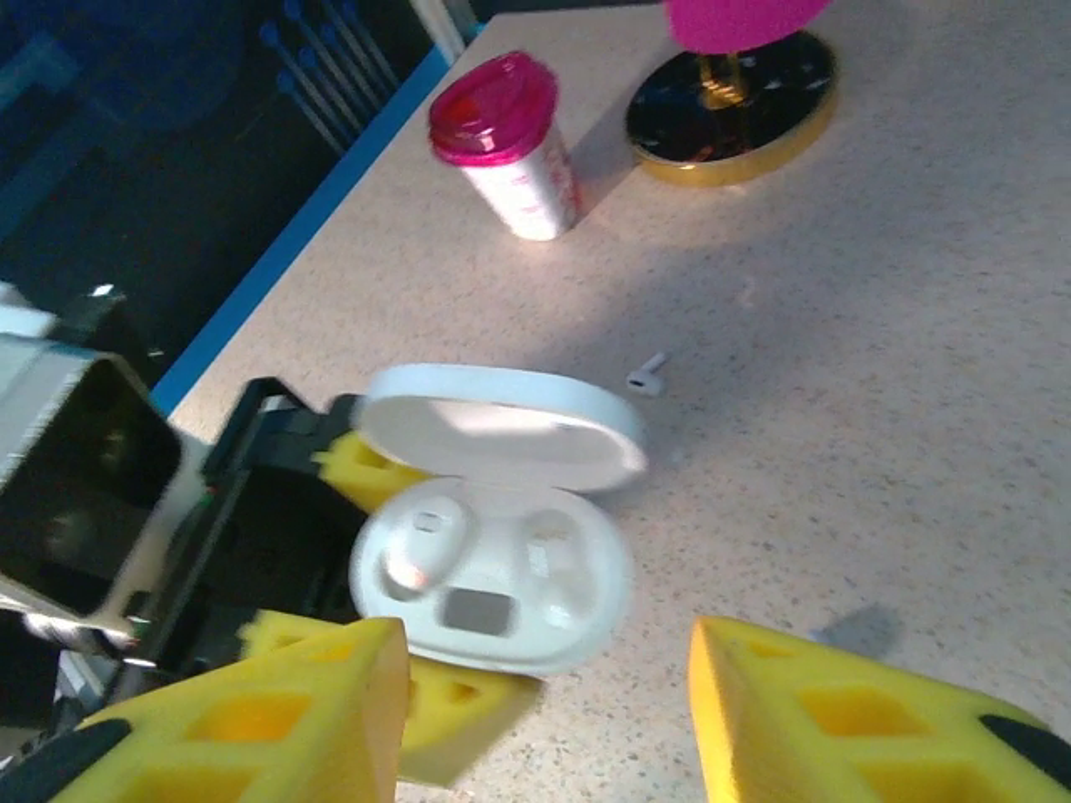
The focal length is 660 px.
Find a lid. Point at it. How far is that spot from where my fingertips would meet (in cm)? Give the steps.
Where the fingertips would meet: at (547, 651), depth ≈ 9.3 cm
Lid: at (486, 425), depth ≈ 13.6 cm
Ahead = object depth - fingertip depth = 13.6 - 9.3 = 4.3 cm
Right of the fingertips ≈ -1.2 cm
Down from the fingertips ≈ -3.1 cm
Straight-line distance = sqrt(ahead^2 + right^2 + down^2) = sqrt(4.3^2 + (-1.2)^2 + (-3.1)^2) = 5.4 cm
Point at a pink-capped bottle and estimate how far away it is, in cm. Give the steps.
Position in the image: (492, 117)
Edges: (484, 64), (516, 234)
Apparent span = sqrt((516 - 484)^2 + (234 - 64)^2) = 173 px
Real span ≈ 12.0 cm
Depth = focal length * real span / apparent span = 660 * 12.0 / 173 = 45.8 cm
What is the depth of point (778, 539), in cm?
32.8
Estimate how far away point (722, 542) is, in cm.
33.8
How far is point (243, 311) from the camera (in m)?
0.658
